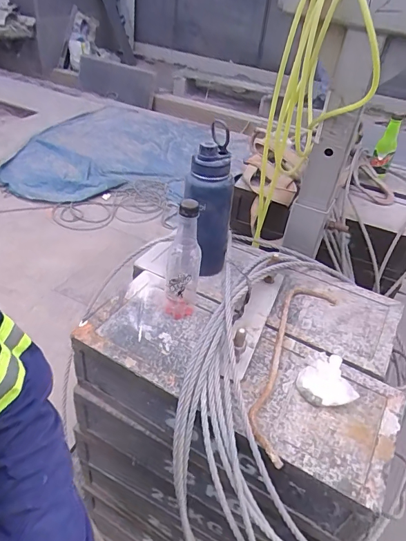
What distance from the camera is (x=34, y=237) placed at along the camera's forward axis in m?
2.39

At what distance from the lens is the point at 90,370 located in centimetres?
70.6

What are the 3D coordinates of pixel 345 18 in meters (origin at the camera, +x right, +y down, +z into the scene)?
(0.247, -0.436, 0.711)

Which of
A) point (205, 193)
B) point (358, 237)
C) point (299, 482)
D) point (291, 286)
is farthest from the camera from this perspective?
point (358, 237)

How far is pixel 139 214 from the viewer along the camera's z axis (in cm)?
260.8

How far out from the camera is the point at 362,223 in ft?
3.45

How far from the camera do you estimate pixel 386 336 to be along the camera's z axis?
0.73 meters

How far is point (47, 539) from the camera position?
1.207 feet

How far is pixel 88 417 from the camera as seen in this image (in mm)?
768

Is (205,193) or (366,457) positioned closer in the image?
(366,457)

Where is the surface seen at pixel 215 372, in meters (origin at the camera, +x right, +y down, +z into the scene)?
(0.018, 0.152, 0.607)

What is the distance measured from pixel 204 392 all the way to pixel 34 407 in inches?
9.79

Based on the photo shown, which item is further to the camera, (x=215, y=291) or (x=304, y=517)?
(x=215, y=291)

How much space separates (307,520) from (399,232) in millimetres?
717

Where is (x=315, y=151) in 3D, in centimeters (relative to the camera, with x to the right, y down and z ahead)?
(23.5, -24.9, 85.8)

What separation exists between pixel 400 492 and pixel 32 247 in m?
2.17

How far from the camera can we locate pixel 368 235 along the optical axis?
1056 mm

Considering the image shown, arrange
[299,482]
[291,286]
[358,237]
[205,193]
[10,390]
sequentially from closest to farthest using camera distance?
[10,390] < [299,482] < [205,193] < [291,286] < [358,237]

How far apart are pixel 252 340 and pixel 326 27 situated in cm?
63.6

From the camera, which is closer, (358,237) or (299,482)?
(299,482)

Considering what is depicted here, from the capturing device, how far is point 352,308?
784 millimetres

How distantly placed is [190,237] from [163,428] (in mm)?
313

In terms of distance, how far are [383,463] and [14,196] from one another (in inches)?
103.37
